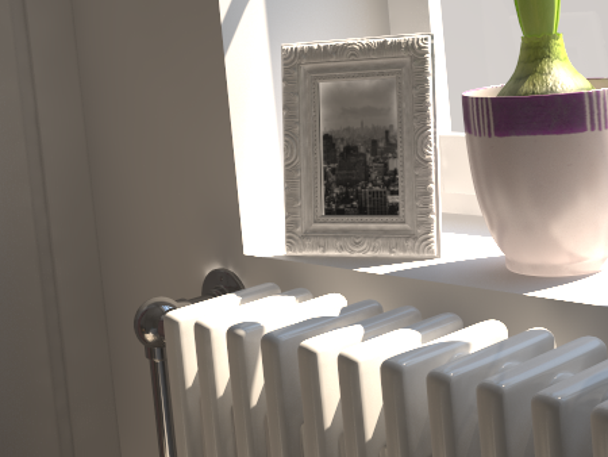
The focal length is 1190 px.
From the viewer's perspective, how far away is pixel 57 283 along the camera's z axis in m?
1.49

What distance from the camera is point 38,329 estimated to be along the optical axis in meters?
1.47

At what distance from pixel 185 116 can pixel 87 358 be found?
373 millimetres

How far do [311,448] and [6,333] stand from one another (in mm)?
555

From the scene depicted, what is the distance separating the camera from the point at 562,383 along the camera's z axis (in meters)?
0.86

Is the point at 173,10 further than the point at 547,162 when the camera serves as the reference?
Yes

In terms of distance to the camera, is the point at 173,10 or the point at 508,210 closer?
the point at 508,210

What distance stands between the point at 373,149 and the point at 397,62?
0.30 ft

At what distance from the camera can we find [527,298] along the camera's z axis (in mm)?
1038

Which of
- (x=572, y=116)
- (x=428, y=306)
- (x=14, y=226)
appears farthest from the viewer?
(x=14, y=226)

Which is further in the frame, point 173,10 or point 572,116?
point 173,10

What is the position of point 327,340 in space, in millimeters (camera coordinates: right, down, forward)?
(19, 93, 1020)

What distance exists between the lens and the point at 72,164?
1.49 m

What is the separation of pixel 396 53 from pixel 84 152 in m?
0.48

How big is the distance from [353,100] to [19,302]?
502 mm

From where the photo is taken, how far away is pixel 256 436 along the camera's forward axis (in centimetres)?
109

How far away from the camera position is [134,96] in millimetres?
1405

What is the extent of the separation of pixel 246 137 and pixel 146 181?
179 mm

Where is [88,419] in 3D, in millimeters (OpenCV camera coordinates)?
(-274, 241, 1535)

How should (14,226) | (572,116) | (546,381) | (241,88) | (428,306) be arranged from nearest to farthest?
(546,381) < (572,116) < (428,306) < (241,88) < (14,226)

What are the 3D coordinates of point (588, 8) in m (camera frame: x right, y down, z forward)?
(0.29, -0.23, 1.23)

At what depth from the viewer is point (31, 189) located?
57.4 inches

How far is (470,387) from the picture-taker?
920 mm
